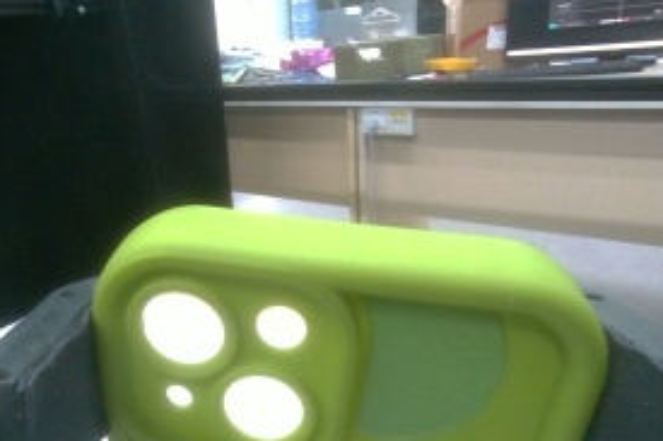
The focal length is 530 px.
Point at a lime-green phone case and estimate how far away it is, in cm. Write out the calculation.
Location: (355, 367)
Edges: (102, 381), (601, 381)
Size in the image = 601 - 102 = 499 px
Real size ≈ 7.9 cm
Depth = focal length * real size / size in the image = 530 * 7.9 / 499 = 8.4 cm
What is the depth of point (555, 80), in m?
1.188
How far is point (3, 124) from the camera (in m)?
1.241
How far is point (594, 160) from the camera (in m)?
1.391
